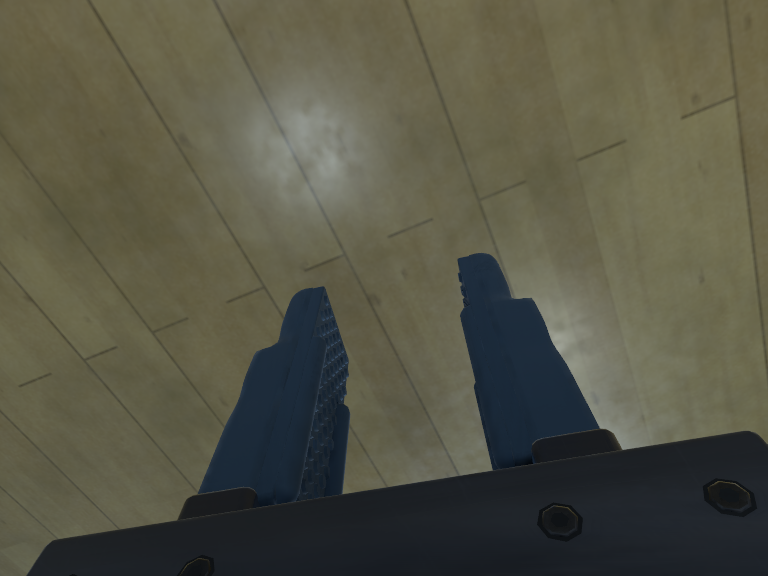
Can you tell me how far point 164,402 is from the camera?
4.010 ft

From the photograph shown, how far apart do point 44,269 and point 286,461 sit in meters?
1.193

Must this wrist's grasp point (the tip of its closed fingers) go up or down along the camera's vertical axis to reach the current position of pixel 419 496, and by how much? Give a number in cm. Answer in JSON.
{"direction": "down", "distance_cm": 1.9}

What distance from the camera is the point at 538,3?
2.725 feet

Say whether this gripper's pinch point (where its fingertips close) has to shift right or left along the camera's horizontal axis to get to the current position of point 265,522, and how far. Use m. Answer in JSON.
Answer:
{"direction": "left", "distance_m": 0.020}

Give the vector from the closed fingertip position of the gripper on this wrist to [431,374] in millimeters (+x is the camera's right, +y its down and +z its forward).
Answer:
(105, 193, 1024)

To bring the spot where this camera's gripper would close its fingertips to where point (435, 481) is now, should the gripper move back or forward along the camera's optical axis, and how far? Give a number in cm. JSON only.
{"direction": "back", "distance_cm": 8.8}

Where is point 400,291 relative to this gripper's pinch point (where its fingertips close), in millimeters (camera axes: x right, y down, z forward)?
(30, 0, 925)

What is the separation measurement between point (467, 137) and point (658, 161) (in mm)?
361

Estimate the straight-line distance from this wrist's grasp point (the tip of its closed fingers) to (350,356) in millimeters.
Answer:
1017

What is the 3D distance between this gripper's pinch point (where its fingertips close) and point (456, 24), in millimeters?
831

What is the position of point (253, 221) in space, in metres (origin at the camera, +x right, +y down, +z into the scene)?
(-0.258, -0.132, 1.008)

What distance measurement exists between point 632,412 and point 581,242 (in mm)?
483

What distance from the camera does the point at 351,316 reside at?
1.107 metres

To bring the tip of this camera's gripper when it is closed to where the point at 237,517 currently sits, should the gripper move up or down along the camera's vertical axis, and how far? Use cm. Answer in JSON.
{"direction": "down", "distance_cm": 2.3}

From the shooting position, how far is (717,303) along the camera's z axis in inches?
42.72

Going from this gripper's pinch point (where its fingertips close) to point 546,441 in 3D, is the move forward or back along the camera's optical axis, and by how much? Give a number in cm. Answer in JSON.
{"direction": "back", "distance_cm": 7.6}

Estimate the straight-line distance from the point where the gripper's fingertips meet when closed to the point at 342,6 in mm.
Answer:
830

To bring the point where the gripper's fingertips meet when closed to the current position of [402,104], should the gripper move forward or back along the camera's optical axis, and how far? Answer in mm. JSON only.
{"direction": "forward", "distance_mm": 751}

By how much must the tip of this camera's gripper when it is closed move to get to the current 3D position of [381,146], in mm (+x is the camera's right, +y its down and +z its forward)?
(-9, -268, 785)
